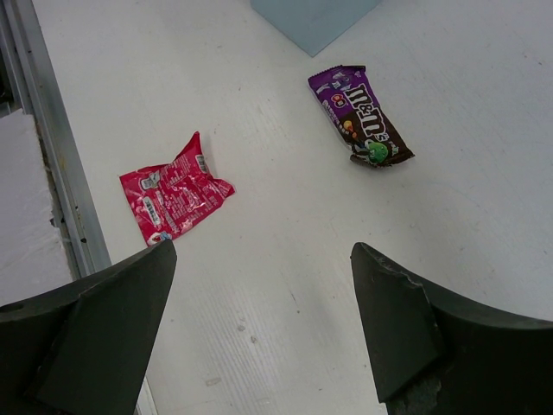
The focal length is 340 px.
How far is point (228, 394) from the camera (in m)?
0.299
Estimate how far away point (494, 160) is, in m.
0.320
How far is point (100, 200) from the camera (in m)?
0.369
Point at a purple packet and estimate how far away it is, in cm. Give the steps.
Position in the image: (344, 92)
Endpoints: (338, 130), (379, 107)
Size in pixels = √((379 − 338)² + (130 − 107)²) = 47 px
True size ≈ 4.6 cm
Depth = focal length × true size ÷ size in pixels = 340 × 4.6 ÷ 47 = 33.3 cm
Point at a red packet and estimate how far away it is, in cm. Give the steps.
Position in the image: (171, 196)
Endpoints: (135, 215), (209, 171)
Size in pixels = √((209 − 135)² + (215 − 171)²) = 86 px
True size ≈ 9.1 cm
Depth = focal length × true size ÷ size in pixels = 340 × 9.1 ÷ 86 = 36.0 cm
